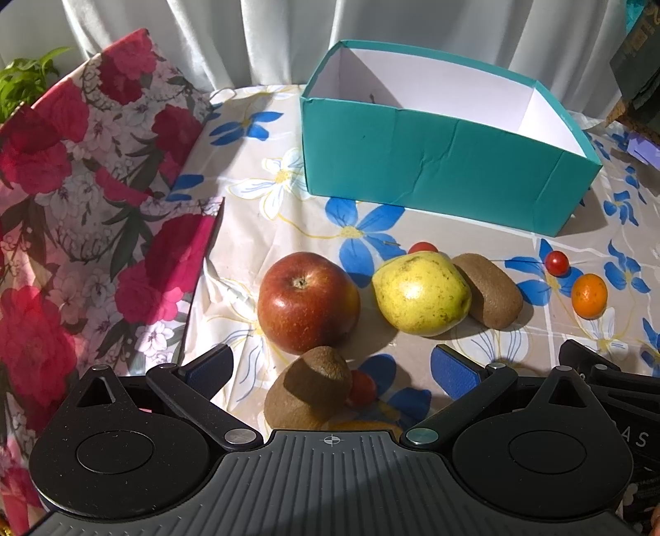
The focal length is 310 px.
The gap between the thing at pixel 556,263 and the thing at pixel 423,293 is 0.13m.
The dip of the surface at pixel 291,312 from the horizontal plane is 24°.
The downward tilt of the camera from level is 57°.
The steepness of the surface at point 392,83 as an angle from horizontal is 90°.
